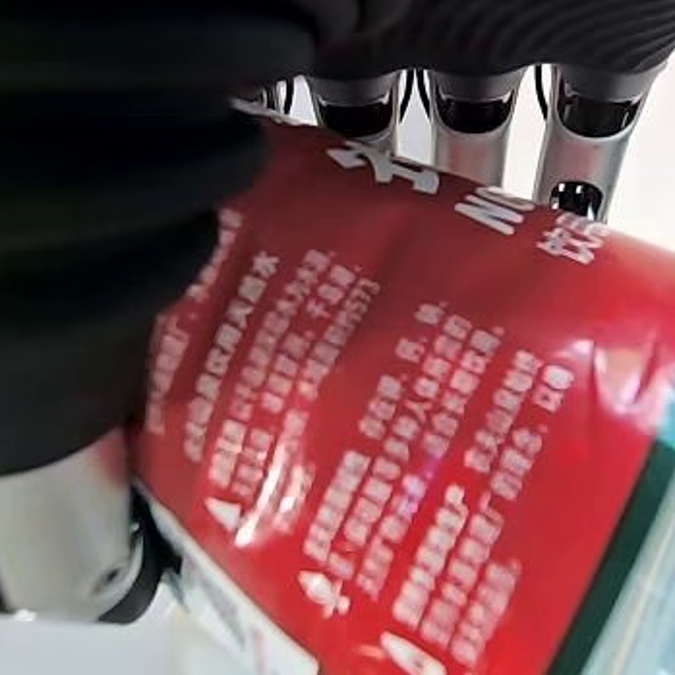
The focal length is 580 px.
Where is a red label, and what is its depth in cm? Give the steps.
Pixel: (414, 374)
Endpoints: (301, 646), (484, 188)
Size in pixels = √((484 - 301)² + (646 - 188)²) = 493 px
Actual size ≈ 6.7 cm
Depth = focal length × actual size / size in pixels = 580 × 6.7 / 493 = 7.9 cm
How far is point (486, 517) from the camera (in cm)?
6.9
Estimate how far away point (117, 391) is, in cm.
7.2
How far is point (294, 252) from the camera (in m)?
0.083
